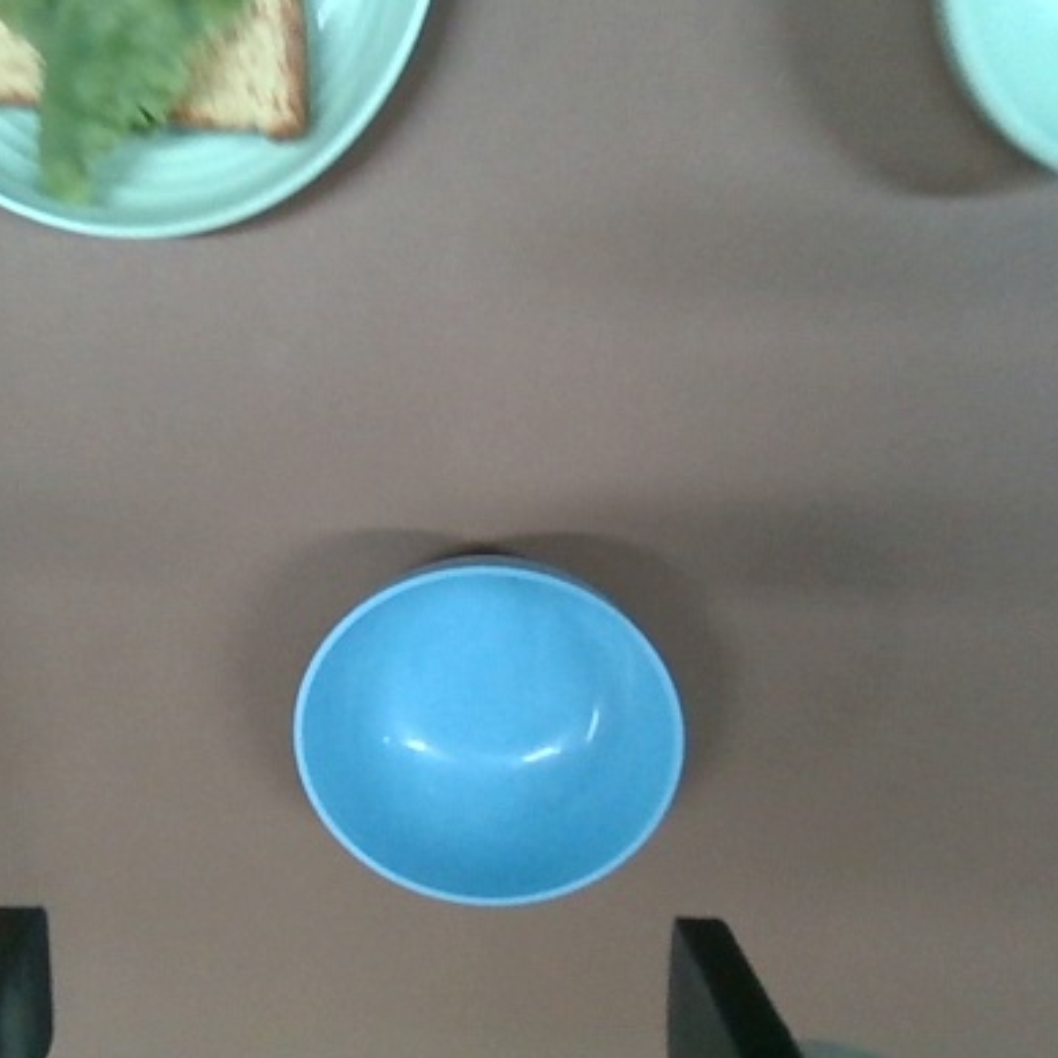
**Question:** Measure the width of the blue bowl located at (488,724) from the image. In meters, please. No need to be exact. Number only.
**Answer:** 0.13

**Question:** Which of the two, the blue bowl located at (488,724) or the green plate located at (175,183), is further from the camera?
**Answer:** blue bowl

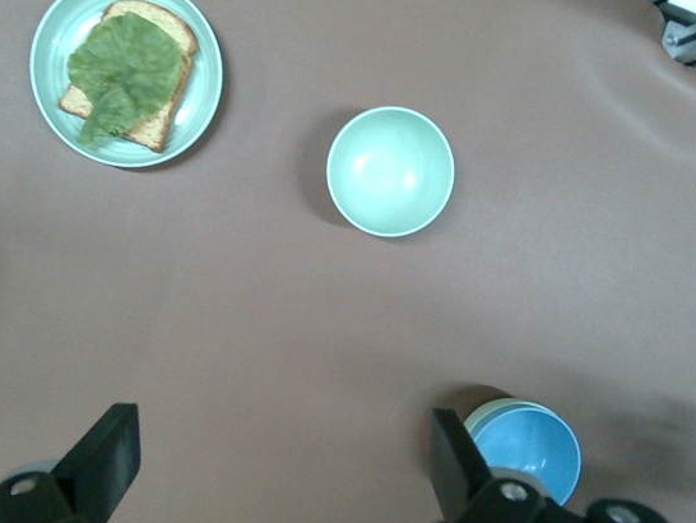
**Question:** Measure the width of the green bowl located at (390,165) from the image. In meters, please. No need to be exact. Number only.
**Answer:** 0.14

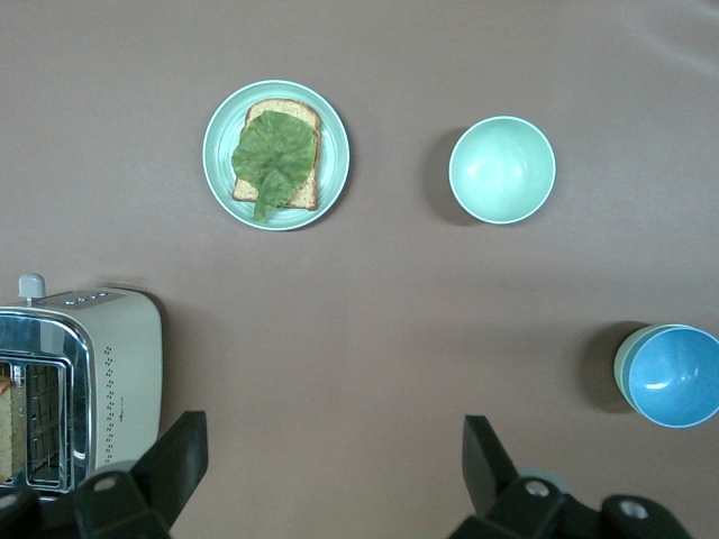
**Question:** Measure the width of the green plate located at (226,126) from the image. In meters, please. No need to be exact. Number only.
**Answer:** 0.20

